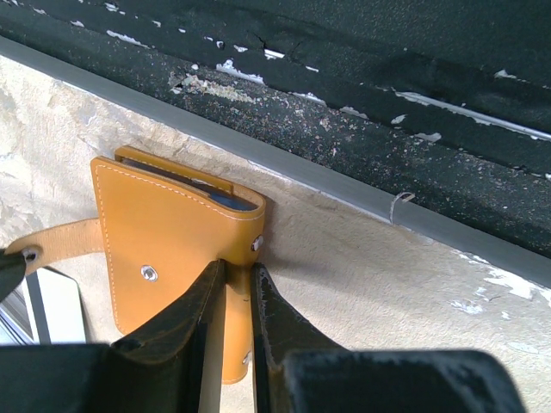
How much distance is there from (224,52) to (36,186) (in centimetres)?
15.5

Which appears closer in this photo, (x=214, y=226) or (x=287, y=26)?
(x=287, y=26)

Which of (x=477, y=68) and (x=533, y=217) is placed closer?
(x=477, y=68)

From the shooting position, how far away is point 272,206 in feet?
0.450

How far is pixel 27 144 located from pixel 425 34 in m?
0.194

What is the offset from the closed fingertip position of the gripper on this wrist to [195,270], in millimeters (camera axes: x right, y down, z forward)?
(-18, 1, 3)

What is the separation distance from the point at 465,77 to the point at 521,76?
1.1 cm

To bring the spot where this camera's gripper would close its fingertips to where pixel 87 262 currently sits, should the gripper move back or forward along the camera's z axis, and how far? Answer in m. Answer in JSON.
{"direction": "forward", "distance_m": 0.070}

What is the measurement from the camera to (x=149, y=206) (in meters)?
0.145

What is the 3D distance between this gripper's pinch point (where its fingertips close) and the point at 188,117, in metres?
0.066

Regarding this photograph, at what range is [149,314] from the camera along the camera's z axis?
0.587 ft

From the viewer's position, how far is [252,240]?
0.447ft

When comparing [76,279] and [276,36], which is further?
[76,279]

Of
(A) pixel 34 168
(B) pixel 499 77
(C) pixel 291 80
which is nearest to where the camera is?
(B) pixel 499 77

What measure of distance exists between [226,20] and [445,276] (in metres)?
0.104

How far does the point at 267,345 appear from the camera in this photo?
0.071 meters

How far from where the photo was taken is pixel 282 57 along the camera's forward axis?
10.6 cm

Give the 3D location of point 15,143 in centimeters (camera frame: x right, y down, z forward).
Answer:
(-14.1, -3.4, 19.2)

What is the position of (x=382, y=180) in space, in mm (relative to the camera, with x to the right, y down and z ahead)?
(38, -9, 132)

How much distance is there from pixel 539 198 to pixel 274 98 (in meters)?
0.091

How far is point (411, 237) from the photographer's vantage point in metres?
0.119

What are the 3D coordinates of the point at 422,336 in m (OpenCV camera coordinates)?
(0.053, 0.047, 0.136)

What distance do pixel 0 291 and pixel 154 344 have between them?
0.417 ft

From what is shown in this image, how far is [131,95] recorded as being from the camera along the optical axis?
15.7 centimetres

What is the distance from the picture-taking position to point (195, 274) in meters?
0.152

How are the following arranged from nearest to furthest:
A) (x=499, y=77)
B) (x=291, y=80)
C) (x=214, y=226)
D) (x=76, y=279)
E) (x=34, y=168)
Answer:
(x=499, y=77) → (x=291, y=80) → (x=214, y=226) → (x=34, y=168) → (x=76, y=279)

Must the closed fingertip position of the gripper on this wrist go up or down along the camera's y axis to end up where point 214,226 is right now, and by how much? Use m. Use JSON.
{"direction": "up", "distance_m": 0.018}
